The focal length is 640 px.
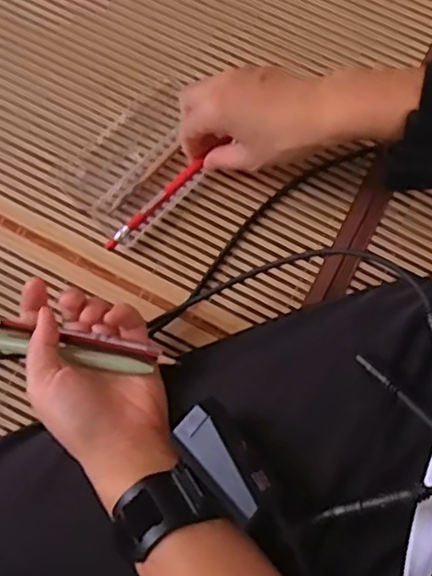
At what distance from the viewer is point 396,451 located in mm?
361

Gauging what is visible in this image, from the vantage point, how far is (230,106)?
0.437 m

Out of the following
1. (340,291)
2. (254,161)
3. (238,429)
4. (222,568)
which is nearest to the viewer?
(222,568)

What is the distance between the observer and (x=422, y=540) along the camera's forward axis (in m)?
0.367

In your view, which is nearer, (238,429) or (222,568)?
(222,568)

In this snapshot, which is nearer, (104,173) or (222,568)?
(222,568)

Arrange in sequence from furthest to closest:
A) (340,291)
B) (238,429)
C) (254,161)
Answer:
(340,291), (254,161), (238,429)

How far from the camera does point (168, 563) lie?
0.345 meters

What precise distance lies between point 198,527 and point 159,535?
2.2 centimetres

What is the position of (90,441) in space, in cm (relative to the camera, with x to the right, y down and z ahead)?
(-7.4, 9.1, 38.8)

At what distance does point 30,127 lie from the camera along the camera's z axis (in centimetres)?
54.5

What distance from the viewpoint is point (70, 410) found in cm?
39.4

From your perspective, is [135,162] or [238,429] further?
[135,162]

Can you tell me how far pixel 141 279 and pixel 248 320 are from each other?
3.69 inches

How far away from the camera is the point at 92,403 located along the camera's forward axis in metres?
0.401

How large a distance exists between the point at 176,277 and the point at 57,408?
165 millimetres

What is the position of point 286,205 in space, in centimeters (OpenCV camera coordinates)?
(5.8, -6.9, 52.5)

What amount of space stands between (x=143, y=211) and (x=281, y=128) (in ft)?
0.482

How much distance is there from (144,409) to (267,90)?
0.754ft

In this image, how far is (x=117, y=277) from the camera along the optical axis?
523mm

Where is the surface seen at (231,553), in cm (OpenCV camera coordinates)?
(0.8, 13.9, 34.3)

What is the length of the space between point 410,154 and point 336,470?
0.232 m

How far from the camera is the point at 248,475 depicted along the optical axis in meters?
0.355
